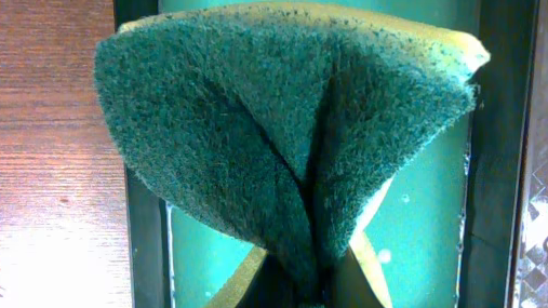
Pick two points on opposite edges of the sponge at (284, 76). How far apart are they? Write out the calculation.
Physical size ≈ 5.3 cm
Edge pixels: (181, 207), (341, 6)
Size in the image = sqrt((341 - 181)^2 + (207 - 6)^2) = 257 px
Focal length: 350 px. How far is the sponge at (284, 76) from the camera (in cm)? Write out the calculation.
Depth = focal length * physical size / size in the image = 350 * 5.3 / 257 = 7.2 cm
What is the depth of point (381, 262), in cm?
21.3
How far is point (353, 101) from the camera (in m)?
0.065
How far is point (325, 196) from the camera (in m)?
0.070
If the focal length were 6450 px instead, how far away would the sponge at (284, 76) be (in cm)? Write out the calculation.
Depth = focal length * physical size / size in the image = 6450 * 5.3 / 257 = 133.0 cm
